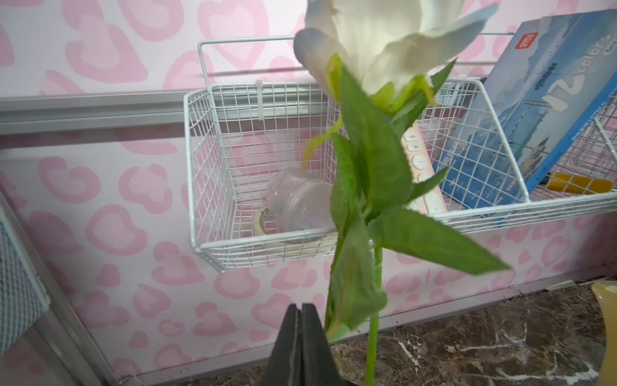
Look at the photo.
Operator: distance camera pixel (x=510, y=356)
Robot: 34.3 centimeters
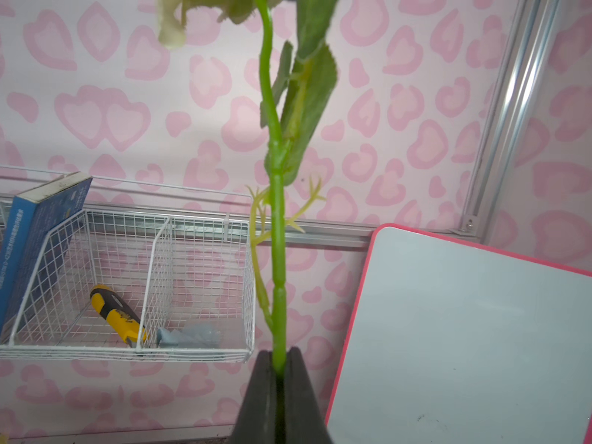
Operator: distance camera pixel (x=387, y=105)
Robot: 40.7 centimeters
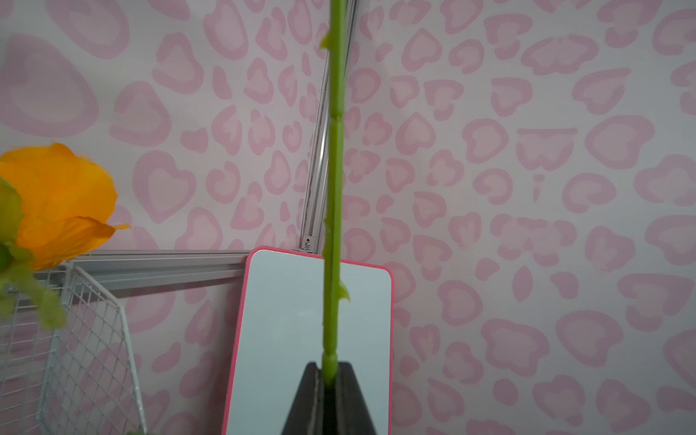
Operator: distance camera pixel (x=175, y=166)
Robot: 31.2 centimeters
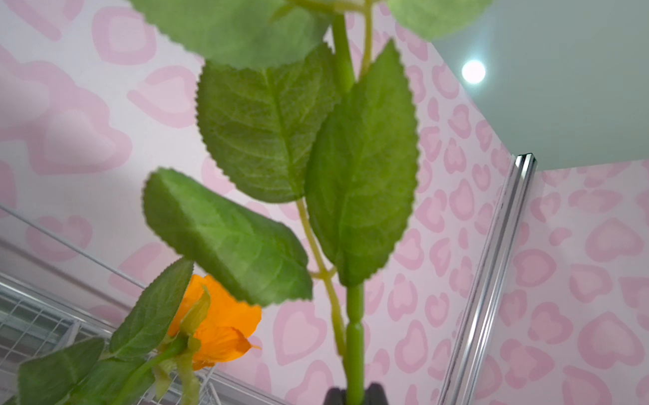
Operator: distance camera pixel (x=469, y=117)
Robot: 61.6 centimeters
